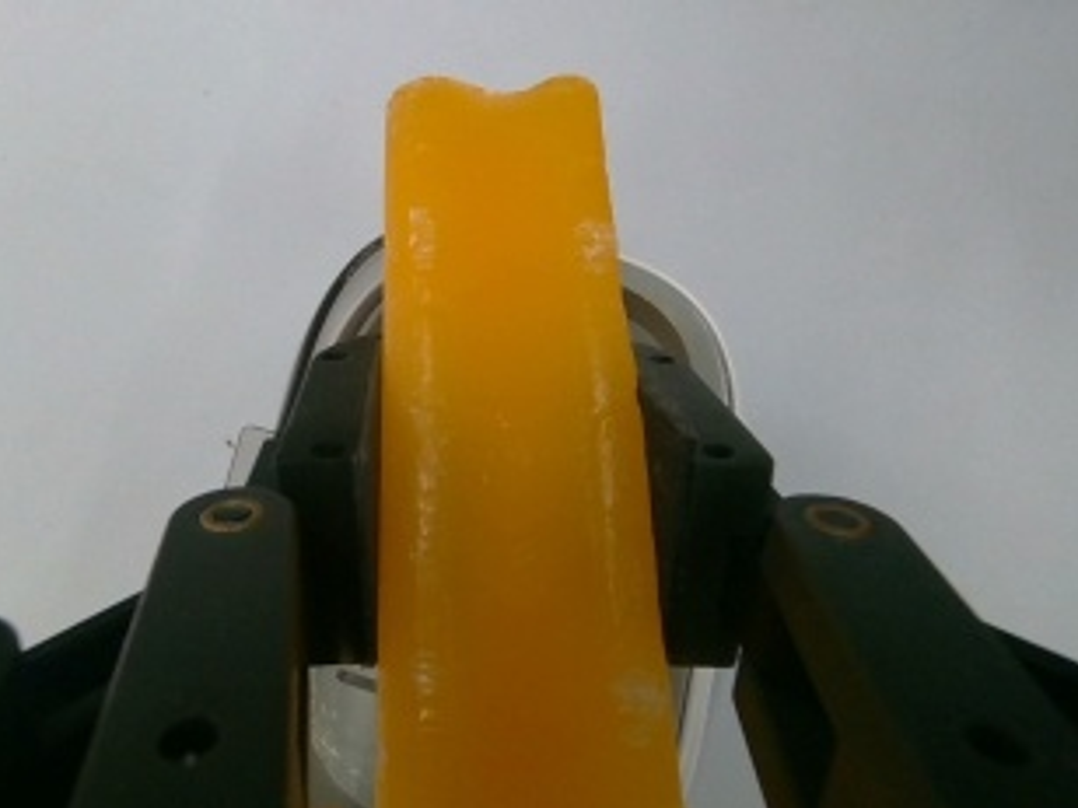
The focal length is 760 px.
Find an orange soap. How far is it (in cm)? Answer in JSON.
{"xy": [526, 697], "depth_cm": 8.0}
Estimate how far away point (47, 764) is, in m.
0.07
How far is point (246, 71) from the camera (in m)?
0.22
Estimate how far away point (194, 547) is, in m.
0.07
